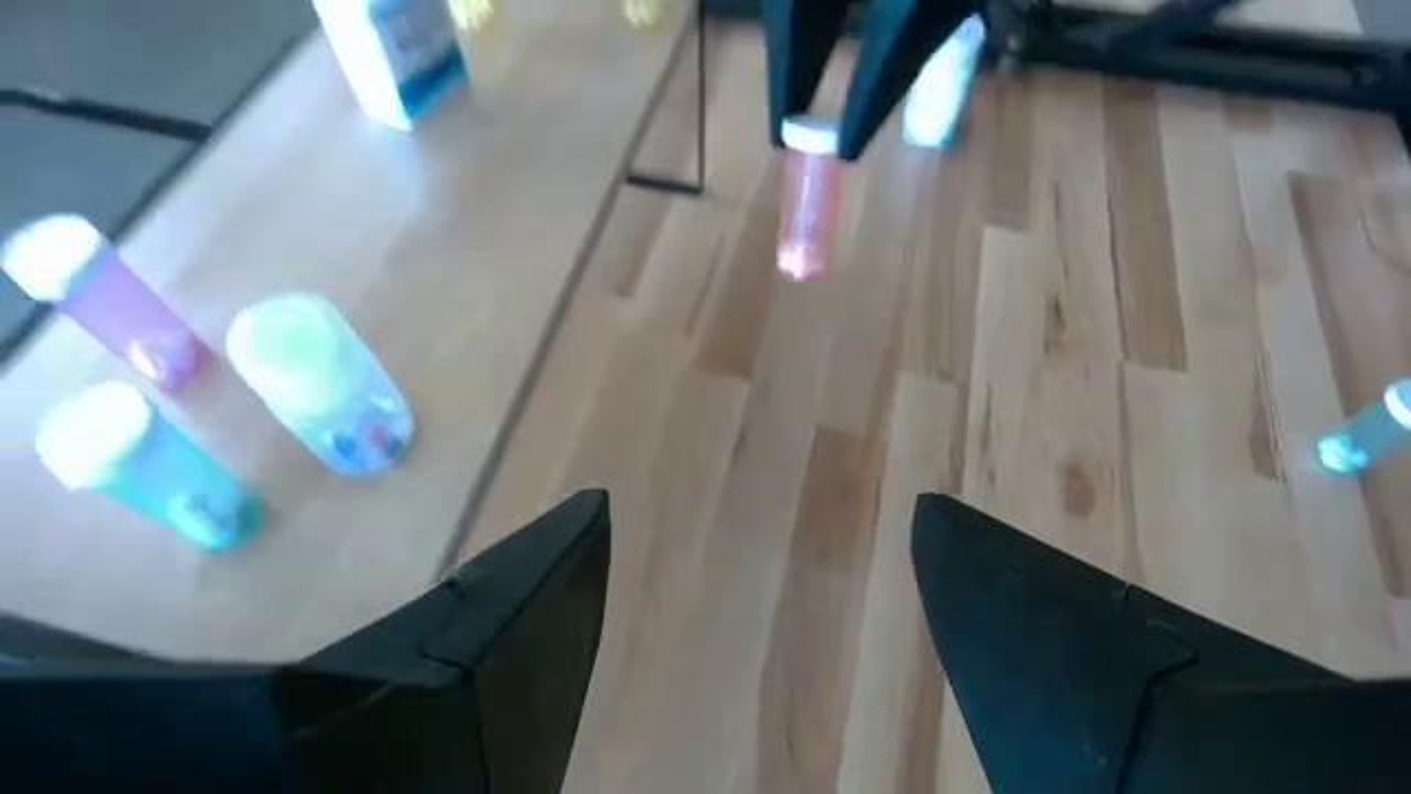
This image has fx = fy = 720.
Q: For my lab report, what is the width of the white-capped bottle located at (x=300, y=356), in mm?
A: 32 mm
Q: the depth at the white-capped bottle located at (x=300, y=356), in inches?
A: 8.0 in
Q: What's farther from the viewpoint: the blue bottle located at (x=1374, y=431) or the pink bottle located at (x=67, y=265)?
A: the blue bottle
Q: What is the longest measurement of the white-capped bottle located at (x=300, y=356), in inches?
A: 2.6 in
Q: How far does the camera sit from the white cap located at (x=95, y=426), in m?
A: 0.187 m
